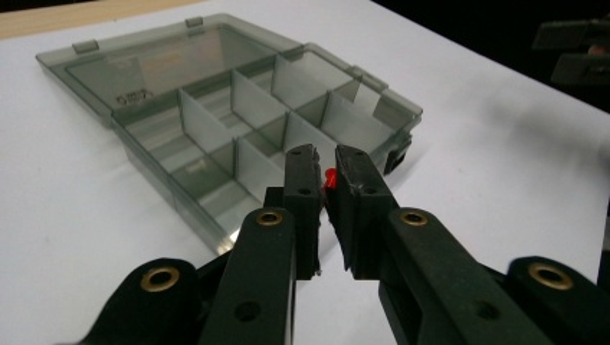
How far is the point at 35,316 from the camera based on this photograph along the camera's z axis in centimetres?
15.1

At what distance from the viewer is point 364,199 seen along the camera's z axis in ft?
0.26

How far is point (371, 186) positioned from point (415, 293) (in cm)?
3.1

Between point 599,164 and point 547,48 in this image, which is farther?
point 599,164

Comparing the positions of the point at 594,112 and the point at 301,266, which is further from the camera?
the point at 594,112

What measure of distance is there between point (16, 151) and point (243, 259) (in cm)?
23.9

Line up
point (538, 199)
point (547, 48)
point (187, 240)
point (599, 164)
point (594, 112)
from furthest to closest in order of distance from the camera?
1. point (594, 112)
2. point (599, 164)
3. point (547, 48)
4. point (538, 199)
5. point (187, 240)

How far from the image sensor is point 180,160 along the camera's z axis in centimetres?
22.9

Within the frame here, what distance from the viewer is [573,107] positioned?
0.42 metres

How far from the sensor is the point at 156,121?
8.89 inches

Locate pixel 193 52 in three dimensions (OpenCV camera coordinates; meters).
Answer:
(-0.114, -0.124, 0.319)

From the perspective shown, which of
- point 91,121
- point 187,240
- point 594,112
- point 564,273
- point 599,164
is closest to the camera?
point 564,273

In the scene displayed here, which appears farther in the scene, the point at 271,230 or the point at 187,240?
the point at 187,240

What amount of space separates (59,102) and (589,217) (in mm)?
462

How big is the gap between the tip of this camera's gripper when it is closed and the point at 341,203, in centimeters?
2.2

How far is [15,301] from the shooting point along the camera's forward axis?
154 mm

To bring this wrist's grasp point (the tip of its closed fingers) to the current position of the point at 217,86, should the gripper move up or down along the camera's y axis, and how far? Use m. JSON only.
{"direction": "up", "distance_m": 0.071}

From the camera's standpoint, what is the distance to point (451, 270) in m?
0.06

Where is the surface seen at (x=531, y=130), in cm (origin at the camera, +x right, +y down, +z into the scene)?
(26.4, -5.0, 36.1)

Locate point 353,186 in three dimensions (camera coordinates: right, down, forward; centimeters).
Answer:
(1.3, 0.4, 8.5)

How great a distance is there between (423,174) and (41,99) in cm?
32.1

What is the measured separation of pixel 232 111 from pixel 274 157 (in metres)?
0.06

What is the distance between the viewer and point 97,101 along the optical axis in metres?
0.24

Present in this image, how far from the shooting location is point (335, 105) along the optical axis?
256mm

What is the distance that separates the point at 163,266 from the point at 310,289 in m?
0.14

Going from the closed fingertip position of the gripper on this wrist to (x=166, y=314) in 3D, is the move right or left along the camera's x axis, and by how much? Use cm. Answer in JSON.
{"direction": "left", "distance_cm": 3.3}

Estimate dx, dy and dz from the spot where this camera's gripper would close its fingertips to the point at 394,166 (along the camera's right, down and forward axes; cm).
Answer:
(6.5, -0.8, 14.8)
